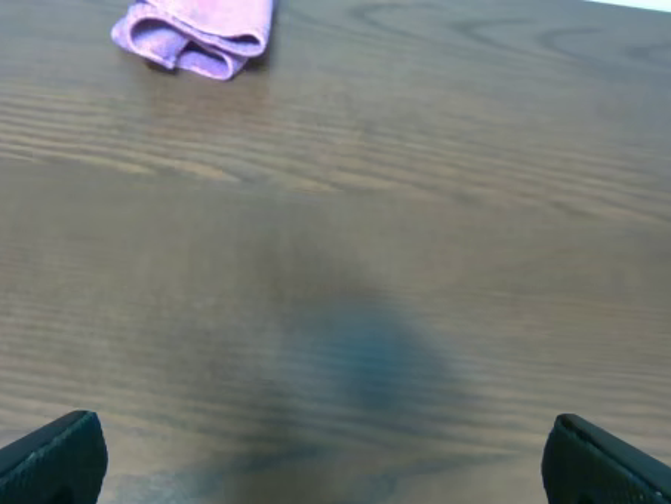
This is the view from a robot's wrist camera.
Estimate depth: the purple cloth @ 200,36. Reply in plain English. It's about 37.0 centimetres away.
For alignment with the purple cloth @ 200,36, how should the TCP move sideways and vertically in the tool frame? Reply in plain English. 9.3 centimetres left and 7.0 centimetres up in the tool frame.
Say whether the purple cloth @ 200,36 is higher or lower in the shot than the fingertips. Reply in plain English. In the shot, the purple cloth @ 200,36 appears higher than the fingertips.
